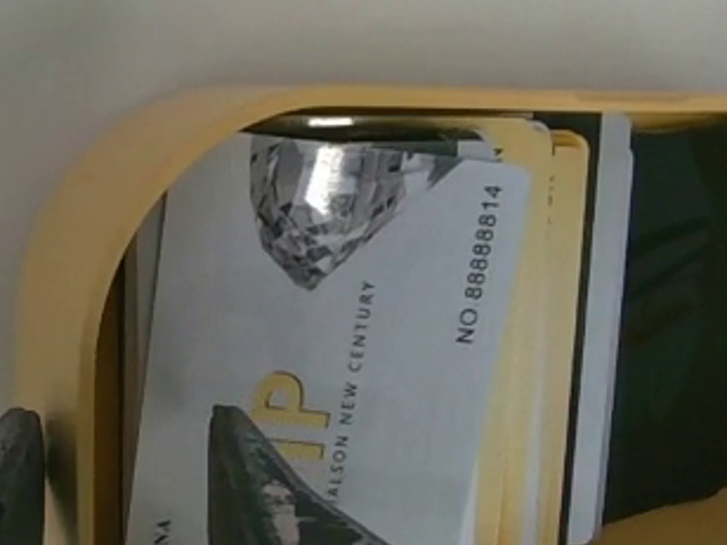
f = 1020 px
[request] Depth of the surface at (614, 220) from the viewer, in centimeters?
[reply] Roughly 20.6 centimeters from the viewpoint.
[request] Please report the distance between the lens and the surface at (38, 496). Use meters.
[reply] I'd say 0.123 meters.
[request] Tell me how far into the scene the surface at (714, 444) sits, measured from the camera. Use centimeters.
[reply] I'd say 25.4 centimeters.
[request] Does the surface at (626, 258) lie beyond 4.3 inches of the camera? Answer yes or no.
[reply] Yes.
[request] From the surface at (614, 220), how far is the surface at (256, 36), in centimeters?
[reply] The distance is about 7.6 centimeters.
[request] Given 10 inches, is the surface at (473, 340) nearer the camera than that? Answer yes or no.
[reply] Yes.
